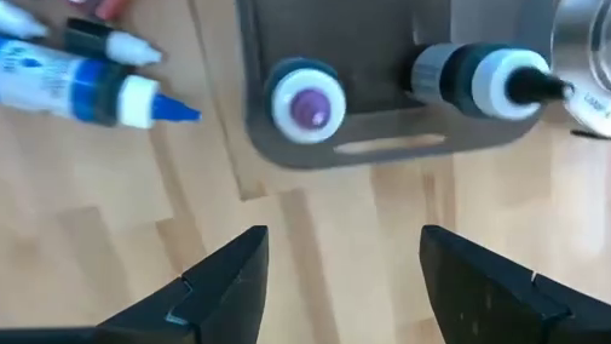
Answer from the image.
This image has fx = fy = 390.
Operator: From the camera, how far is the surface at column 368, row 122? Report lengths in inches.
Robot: approximately 10.0 in
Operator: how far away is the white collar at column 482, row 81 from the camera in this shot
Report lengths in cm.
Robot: approximately 16.2 cm
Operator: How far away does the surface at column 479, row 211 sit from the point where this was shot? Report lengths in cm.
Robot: approximately 28.1 cm
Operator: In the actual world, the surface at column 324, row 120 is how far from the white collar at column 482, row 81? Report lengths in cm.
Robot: approximately 7.3 cm
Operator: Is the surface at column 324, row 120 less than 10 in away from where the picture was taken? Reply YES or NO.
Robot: YES
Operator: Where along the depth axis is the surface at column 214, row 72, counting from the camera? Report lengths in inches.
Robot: approximately 9.3 in
